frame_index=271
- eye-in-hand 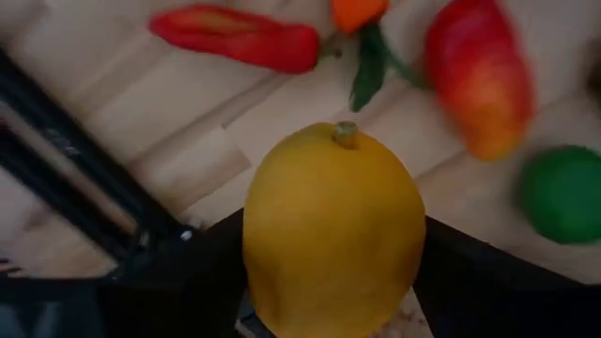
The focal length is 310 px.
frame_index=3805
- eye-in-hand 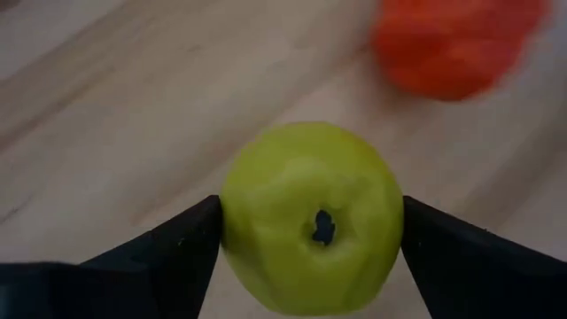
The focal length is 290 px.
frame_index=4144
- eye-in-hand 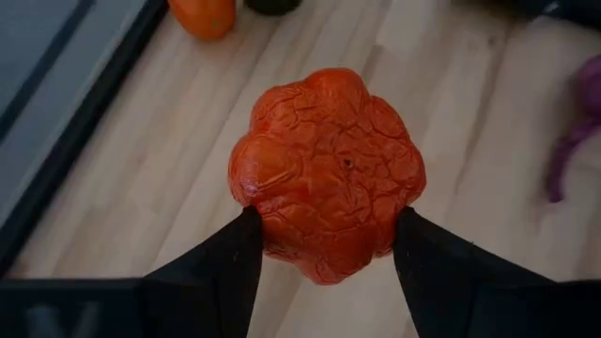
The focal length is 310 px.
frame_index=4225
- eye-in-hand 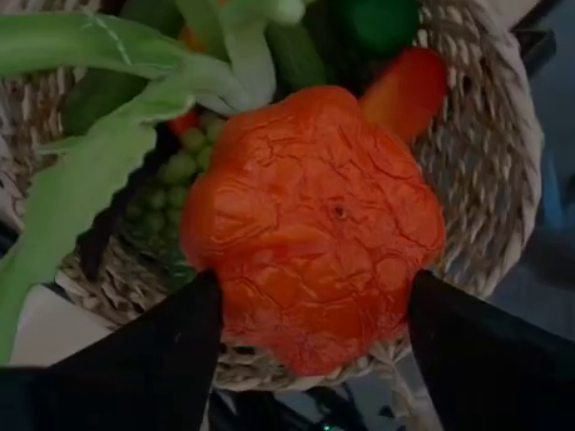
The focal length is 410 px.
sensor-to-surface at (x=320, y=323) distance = 4 inches
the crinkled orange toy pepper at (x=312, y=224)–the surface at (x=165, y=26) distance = 9 inches
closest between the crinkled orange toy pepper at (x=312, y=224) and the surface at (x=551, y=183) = the crinkled orange toy pepper at (x=312, y=224)
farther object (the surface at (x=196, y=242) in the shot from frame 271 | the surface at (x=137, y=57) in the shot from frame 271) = the surface at (x=137, y=57) in the shot from frame 271
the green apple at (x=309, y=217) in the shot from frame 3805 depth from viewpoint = 3 inches
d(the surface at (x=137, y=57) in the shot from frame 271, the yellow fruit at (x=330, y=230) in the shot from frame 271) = 9 inches
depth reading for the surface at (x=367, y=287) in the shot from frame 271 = 3 inches
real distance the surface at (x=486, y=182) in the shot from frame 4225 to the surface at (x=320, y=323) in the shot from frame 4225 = 8 inches
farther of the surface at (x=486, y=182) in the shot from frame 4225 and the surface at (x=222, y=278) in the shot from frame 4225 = the surface at (x=486, y=182) in the shot from frame 4225
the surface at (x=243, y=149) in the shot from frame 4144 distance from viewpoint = 4 inches
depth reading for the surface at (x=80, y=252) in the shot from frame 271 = 13 inches
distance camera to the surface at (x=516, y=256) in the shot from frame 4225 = 9 inches
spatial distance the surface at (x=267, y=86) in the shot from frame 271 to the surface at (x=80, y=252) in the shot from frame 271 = 11 inches
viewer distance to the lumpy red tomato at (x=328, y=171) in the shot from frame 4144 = 4 inches
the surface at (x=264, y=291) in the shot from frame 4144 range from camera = 12 inches
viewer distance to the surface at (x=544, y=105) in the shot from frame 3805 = 8 inches
